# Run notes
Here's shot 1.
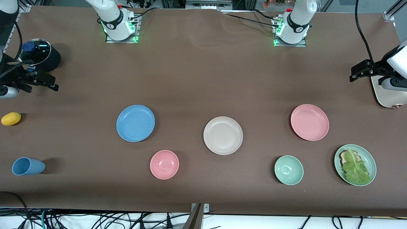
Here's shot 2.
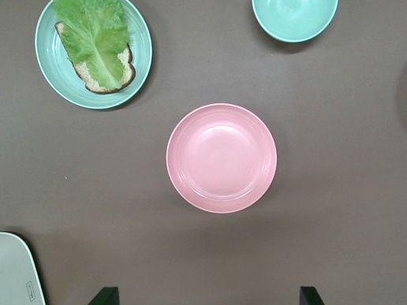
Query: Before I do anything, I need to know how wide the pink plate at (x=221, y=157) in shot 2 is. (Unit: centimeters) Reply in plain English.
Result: I'd put it at 20.0 cm.
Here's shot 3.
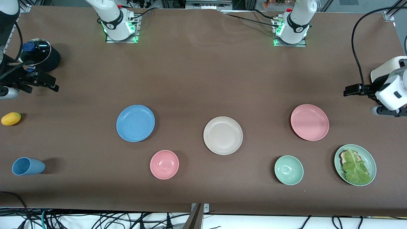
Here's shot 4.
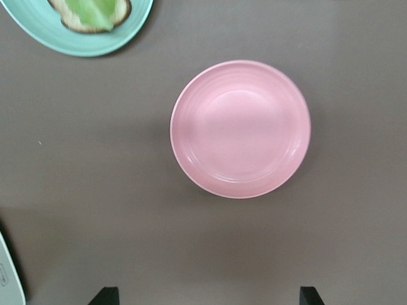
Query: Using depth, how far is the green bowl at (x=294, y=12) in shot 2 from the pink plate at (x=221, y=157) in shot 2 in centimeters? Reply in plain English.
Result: Around 27.7 cm, point to point.
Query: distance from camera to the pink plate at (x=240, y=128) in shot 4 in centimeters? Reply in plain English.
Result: About 45.1 cm.
